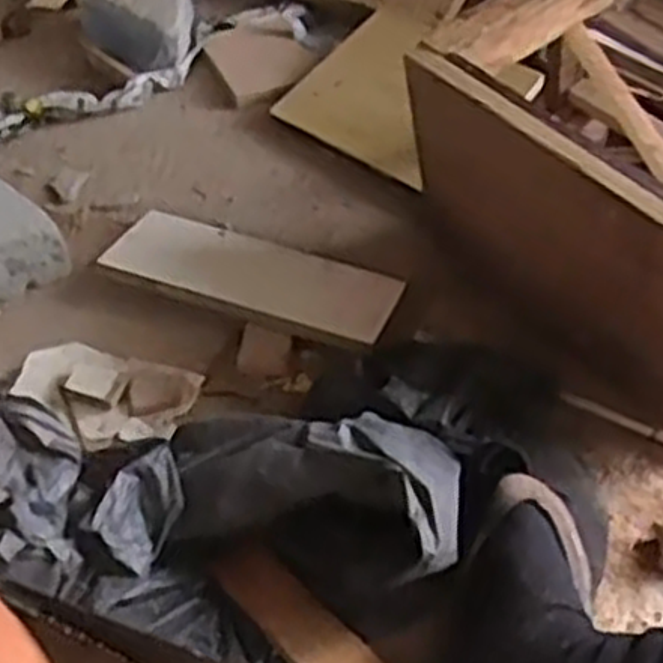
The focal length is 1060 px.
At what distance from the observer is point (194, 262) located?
95.4cm

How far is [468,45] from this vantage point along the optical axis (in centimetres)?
84.4

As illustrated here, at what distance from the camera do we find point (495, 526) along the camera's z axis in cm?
72.6

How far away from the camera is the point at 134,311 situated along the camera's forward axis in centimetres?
94.6

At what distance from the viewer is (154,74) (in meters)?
1.164

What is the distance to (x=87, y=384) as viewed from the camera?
892 mm

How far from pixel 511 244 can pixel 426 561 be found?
0.963 ft

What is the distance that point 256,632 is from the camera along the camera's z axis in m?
0.748

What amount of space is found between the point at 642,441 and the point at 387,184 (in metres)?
0.369

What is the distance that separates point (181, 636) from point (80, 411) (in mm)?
235

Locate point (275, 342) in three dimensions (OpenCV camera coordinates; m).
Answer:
(-0.047, 0.009, 0.920)

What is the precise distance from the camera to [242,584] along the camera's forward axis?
0.756 meters

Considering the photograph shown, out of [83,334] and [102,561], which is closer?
[102,561]

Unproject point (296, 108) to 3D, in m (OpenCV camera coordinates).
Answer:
(-0.037, -0.238, 1.129)

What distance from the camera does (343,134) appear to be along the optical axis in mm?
1148

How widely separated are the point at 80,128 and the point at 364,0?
377 mm

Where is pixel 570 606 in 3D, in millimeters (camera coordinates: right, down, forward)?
(151, 173, 673)

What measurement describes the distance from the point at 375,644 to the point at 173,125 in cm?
59.8

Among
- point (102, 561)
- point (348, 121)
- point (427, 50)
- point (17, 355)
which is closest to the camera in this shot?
point (102, 561)

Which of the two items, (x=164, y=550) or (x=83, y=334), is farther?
(x=83, y=334)

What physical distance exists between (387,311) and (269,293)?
105 mm

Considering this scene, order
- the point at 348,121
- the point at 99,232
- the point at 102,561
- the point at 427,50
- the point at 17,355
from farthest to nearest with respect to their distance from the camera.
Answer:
the point at 348,121 > the point at 99,232 > the point at 17,355 > the point at 427,50 > the point at 102,561

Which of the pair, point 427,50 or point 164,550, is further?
point 427,50
